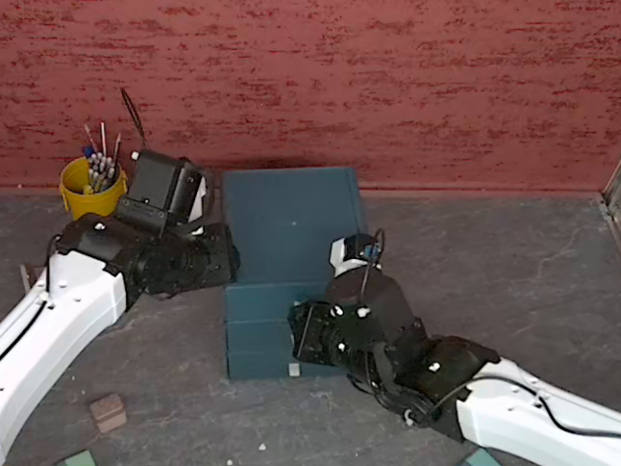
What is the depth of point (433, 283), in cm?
111.9
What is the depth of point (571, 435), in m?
0.512
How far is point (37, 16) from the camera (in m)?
1.005
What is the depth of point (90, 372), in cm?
100.6
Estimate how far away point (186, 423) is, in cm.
95.9
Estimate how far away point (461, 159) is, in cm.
122.1
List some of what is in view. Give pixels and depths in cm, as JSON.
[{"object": "pens in bucket", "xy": [102, 163], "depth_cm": 103.4}]
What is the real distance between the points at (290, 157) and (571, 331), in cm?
53.0
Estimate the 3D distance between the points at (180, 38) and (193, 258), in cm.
44.2
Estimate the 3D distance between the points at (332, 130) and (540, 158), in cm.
37.5
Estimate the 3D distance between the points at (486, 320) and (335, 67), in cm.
45.2
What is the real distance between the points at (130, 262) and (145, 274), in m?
0.027
